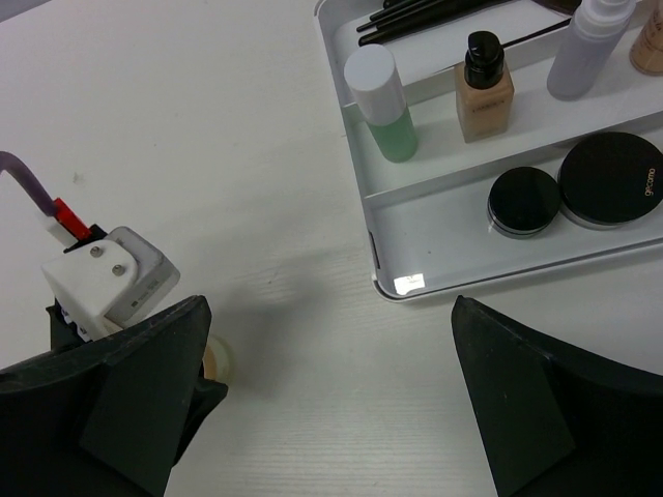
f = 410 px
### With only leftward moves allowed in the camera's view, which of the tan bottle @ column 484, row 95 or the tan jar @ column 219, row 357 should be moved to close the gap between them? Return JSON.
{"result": "the tan bottle"}

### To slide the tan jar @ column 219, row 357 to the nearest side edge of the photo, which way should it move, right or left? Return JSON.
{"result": "left"}

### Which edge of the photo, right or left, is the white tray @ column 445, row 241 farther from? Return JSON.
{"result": "left"}

